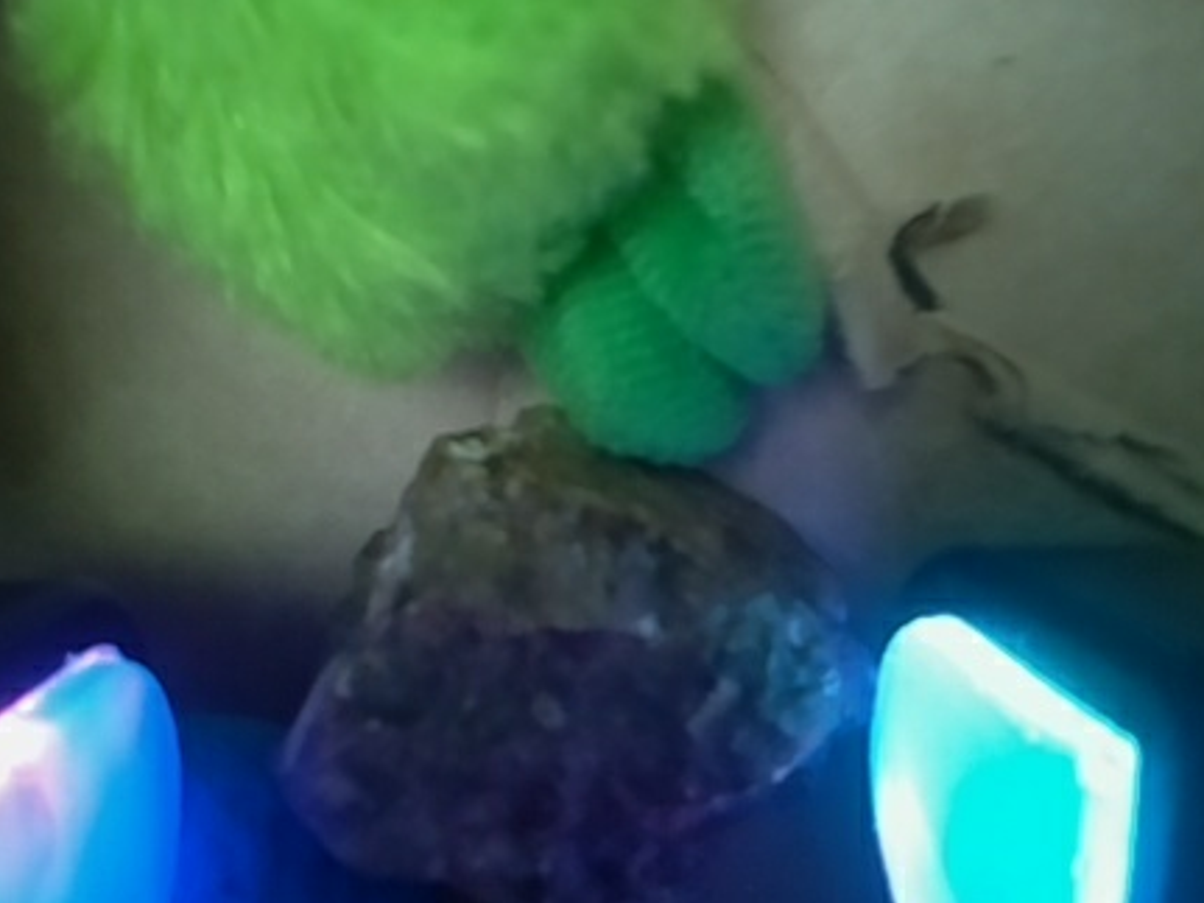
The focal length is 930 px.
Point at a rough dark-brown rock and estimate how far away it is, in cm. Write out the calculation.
Position in the image: (596, 649)
Edges: (356, 596), (778, 782)
Size in pixels = sqrt((778 - 356)**2 + (782 - 596)**2) = 461 px
Actual size ~ 2.8 cm
Depth = focal length * actual size / size in pixels = 930 * 2.8 / 461 = 5.6 cm
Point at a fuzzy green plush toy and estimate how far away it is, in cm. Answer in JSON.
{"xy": [378, 6], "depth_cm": 4.6}
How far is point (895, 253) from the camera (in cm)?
7.3
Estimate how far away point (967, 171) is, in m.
0.073
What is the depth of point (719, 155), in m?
0.055
